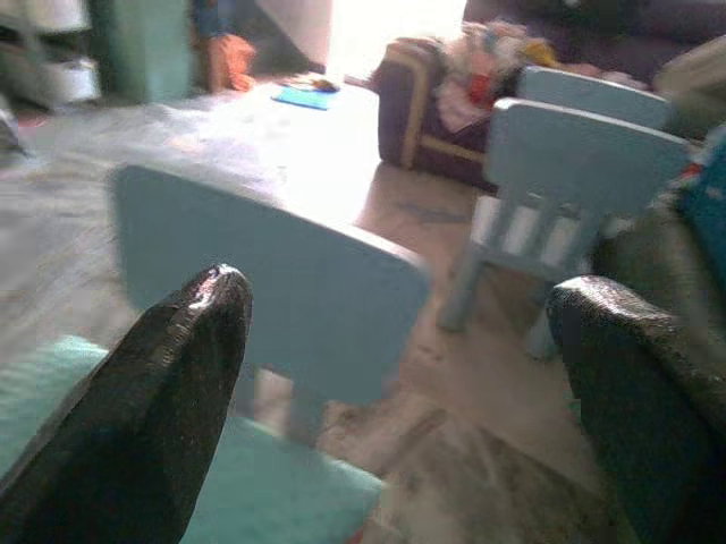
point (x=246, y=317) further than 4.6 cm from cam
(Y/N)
Y.

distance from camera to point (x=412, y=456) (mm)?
I'd say 965 mm.

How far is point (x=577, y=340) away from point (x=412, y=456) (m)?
Just about 0.956 m.

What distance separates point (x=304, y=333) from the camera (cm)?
Depth: 48.7 cm.

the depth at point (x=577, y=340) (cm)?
It's roughly 9.0 cm from the lens.

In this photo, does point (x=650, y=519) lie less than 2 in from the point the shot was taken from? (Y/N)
N.

